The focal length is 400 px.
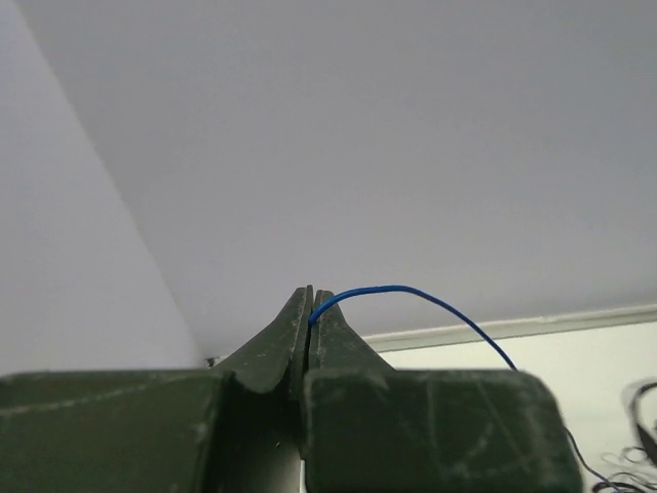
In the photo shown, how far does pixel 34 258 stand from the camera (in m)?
0.403

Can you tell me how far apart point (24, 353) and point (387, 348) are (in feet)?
1.691

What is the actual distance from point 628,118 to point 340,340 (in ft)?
1.960

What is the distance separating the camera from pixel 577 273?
655 millimetres

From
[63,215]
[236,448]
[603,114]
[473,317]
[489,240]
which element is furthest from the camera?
[473,317]

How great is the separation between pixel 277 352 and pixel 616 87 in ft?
1.930

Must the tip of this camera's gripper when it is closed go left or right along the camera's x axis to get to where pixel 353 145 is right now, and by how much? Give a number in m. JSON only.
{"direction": "right", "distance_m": 0.035}

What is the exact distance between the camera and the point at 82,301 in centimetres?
46.1

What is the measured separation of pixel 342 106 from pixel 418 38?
0.116 metres

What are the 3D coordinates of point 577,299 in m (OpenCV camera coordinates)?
(0.424, 0.081, 0.686)

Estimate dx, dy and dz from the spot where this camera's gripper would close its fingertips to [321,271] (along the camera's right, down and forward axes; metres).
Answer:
(-0.010, 0.015, 0.505)

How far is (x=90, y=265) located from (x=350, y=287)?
0.377 m

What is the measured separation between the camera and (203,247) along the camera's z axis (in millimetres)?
626

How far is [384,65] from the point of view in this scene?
1.563 ft

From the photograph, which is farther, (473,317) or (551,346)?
(473,317)

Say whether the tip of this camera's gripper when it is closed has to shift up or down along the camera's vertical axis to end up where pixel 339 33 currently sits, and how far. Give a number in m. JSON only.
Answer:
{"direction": "up", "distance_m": 0.267}

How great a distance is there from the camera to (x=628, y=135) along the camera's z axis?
524 millimetres

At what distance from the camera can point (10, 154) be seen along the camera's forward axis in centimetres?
39.3

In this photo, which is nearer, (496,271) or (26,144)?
(26,144)

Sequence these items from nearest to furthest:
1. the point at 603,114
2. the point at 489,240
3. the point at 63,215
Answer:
the point at 63,215 → the point at 603,114 → the point at 489,240

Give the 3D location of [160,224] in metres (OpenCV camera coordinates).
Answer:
(-0.257, -0.042, 0.601)

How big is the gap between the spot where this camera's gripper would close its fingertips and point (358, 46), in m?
0.408

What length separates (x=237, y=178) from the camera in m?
0.560

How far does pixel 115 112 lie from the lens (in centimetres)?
50.5

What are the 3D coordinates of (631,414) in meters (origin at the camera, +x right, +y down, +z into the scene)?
(0.404, 0.218, 0.535)

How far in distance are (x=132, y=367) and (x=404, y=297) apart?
427mm

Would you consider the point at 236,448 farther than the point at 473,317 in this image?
No
